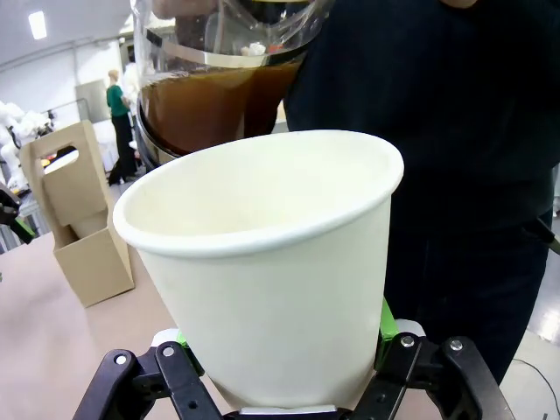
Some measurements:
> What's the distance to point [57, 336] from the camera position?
About 31.0 centimeters.
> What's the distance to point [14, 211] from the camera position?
About 32.9 centimeters.
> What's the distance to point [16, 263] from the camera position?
About 50.6 centimeters.
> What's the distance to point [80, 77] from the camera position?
About 476.7 centimeters.
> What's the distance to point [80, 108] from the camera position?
About 493.8 centimeters.
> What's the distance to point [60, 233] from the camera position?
About 38.3 centimeters.
